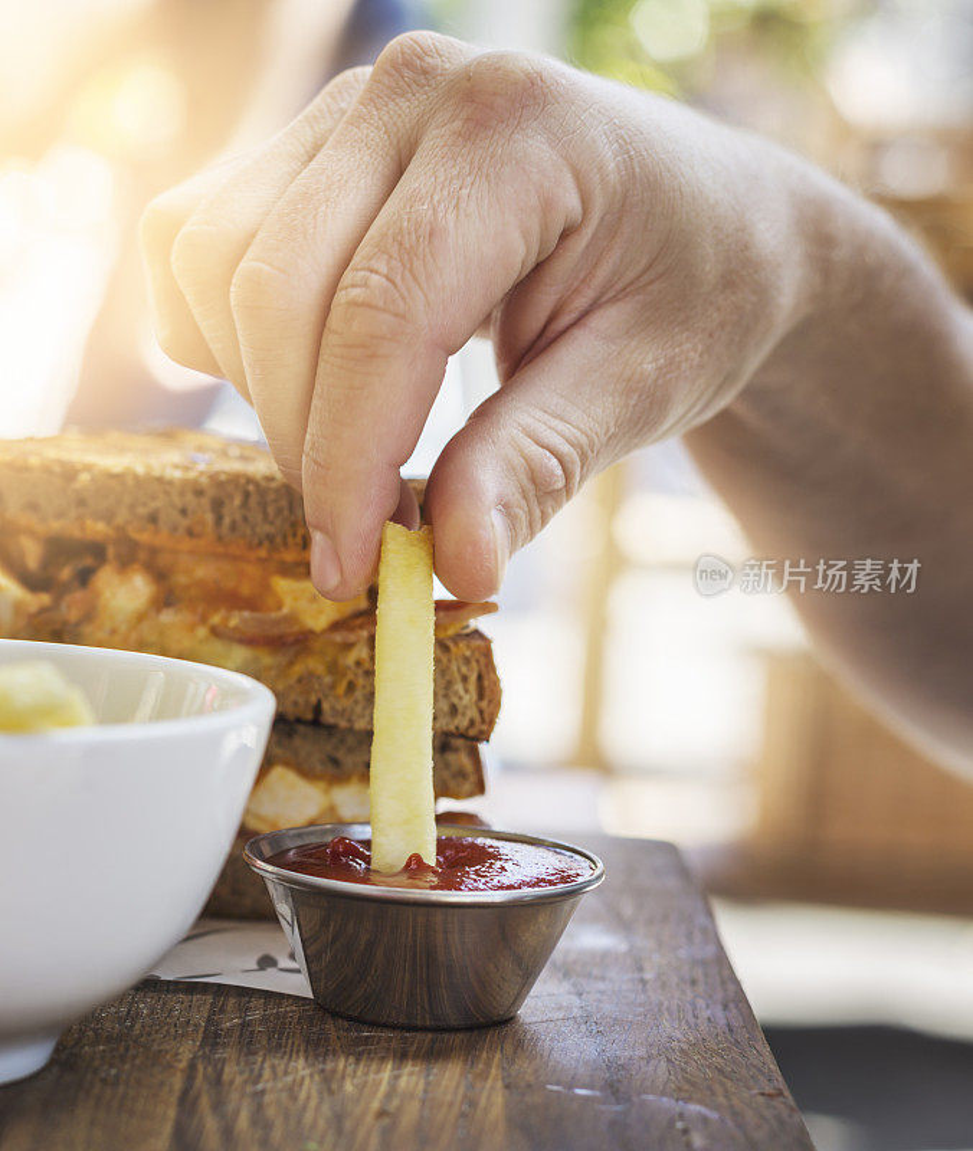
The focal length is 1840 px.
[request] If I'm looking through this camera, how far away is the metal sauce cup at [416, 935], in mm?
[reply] 316
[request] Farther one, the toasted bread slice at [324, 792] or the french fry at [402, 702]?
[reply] toasted bread slice
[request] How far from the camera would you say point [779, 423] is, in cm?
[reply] 53.3
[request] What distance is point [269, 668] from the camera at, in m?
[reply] 0.392
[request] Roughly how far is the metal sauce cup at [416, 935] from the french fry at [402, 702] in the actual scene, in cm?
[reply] 4.0
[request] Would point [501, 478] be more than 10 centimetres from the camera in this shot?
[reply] yes
